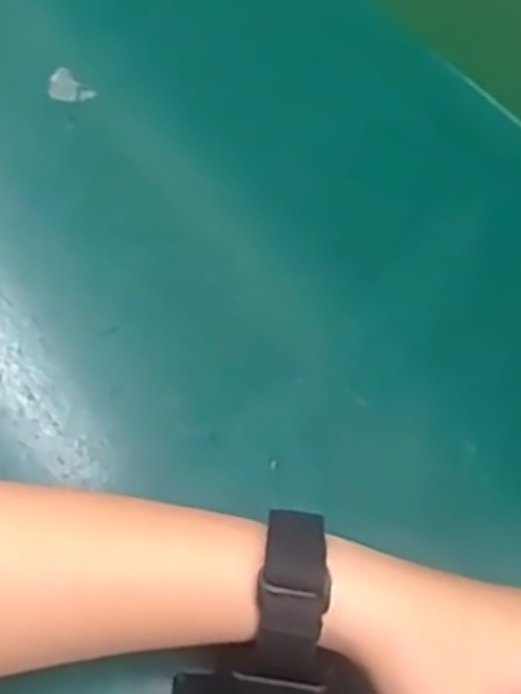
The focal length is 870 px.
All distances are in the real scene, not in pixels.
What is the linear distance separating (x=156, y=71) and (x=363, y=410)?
0.251m

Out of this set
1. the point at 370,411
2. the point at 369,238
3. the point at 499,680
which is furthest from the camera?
the point at 369,238

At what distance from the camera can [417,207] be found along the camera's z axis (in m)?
0.493

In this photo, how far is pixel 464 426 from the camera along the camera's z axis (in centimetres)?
42.9

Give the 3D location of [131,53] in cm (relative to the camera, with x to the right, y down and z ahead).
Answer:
(-8.1, -18.4, 53.9)

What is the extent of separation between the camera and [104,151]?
0.508m

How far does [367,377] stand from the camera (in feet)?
1.446

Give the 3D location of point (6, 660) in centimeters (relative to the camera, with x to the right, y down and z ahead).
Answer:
(-9.6, 11.8, 31.9)

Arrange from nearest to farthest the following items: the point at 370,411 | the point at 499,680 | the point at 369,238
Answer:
the point at 499,680, the point at 370,411, the point at 369,238

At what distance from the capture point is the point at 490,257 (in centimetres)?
48.2

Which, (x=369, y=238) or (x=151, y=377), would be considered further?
(x=369, y=238)

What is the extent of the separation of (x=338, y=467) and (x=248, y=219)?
15.0 centimetres

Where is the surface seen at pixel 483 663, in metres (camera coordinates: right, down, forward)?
(0.077, 0.111, 0.320)

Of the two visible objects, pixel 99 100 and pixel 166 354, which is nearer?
pixel 166 354

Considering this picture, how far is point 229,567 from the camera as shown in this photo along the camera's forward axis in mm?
323

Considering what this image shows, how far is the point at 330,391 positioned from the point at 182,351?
0.248 feet

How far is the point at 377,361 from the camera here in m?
0.447

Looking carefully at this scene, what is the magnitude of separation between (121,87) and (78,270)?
0.138 m

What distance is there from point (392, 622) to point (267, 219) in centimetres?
23.6

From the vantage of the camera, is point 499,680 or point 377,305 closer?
point 499,680

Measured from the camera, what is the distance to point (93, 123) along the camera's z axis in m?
0.519

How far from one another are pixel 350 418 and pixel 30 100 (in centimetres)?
28.0

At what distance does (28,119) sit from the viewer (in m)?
0.518
